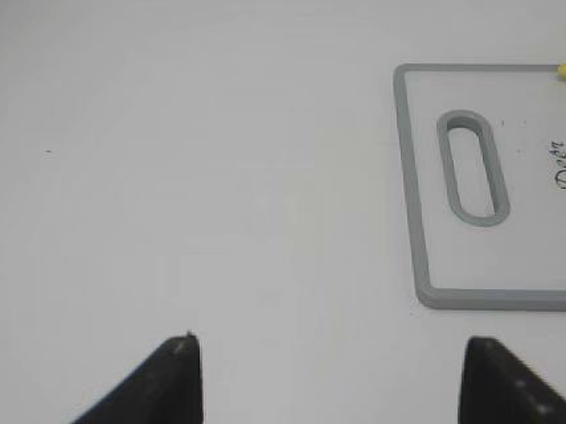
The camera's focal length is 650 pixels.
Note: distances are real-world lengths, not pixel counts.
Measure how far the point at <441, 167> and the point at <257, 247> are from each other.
14.4cm
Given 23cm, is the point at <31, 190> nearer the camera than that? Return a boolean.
false
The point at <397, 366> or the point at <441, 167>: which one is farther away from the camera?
the point at <441, 167>
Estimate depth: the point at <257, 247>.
42.2cm
